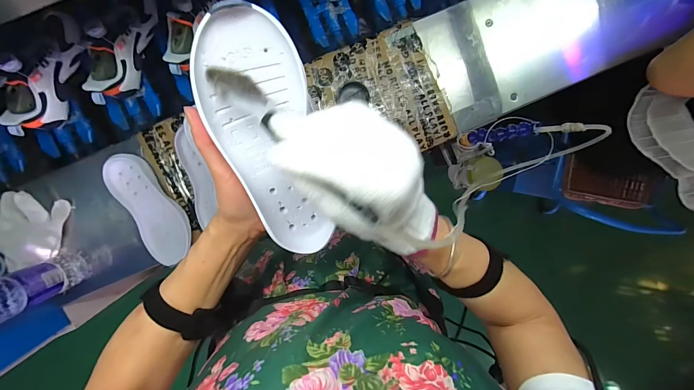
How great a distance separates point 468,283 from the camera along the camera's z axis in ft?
1.03

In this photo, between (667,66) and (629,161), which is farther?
(629,161)

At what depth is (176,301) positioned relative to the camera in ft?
1.00

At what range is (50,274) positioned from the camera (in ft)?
1.66

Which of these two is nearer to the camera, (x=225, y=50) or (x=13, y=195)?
(x=225, y=50)

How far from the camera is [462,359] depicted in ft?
0.71

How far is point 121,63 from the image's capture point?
1.719 ft

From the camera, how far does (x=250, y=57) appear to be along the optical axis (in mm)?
239

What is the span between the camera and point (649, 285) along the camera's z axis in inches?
57.72

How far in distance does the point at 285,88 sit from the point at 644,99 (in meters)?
0.81

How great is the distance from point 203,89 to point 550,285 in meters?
1.90

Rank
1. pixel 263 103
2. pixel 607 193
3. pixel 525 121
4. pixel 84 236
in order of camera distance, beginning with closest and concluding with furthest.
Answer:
pixel 263 103
pixel 525 121
pixel 84 236
pixel 607 193

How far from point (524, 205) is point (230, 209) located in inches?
57.13

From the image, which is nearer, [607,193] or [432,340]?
[432,340]

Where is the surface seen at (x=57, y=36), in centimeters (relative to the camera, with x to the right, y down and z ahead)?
(-49.7, -27.3, 53.4)

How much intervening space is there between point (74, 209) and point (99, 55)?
0.935 ft

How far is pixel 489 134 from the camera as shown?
56.2cm

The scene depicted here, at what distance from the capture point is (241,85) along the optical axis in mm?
241

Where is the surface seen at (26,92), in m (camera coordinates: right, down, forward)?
(-0.521, -0.166, 0.505)

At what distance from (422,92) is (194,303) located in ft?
1.73

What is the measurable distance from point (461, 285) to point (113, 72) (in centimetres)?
62.6

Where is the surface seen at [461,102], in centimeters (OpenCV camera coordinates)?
(23.3, -18.8, 63.1)

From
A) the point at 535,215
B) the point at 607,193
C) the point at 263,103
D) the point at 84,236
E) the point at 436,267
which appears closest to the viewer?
the point at 263,103
